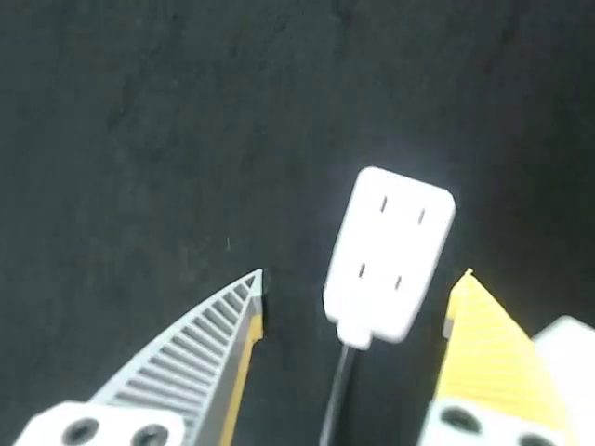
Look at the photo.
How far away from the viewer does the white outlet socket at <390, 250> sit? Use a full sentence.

The range from the camera to the white outlet socket at <390, 250> is 12.8 centimetres.

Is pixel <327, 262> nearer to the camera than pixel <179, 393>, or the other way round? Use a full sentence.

Comparing how far pixel <179, 393> and pixel <327, 262> are from the camera, the nearer is pixel <179, 393>.

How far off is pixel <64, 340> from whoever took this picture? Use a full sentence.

The scene depth at pixel <64, 340> is 15.7 centimetres.

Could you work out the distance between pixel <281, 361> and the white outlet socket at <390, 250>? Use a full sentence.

In the real scene, pixel <281, 361> and the white outlet socket at <390, 250> are separated by 6.1 centimetres, point to point.

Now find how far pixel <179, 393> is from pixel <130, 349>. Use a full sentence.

A string stretched from pixel <130, 349> to pixel <179, 393> would measure 8.3 centimetres.

